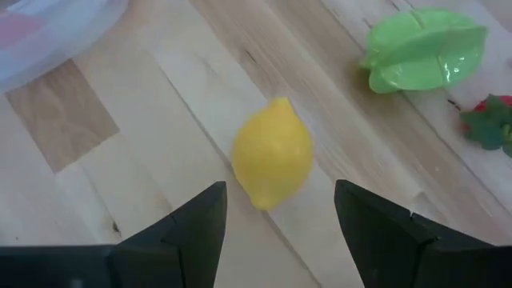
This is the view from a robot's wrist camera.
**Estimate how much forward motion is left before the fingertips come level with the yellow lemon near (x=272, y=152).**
2.2 centimetres

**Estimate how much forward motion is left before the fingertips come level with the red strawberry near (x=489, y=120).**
5.2 centimetres

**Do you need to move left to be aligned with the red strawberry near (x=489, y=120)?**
No

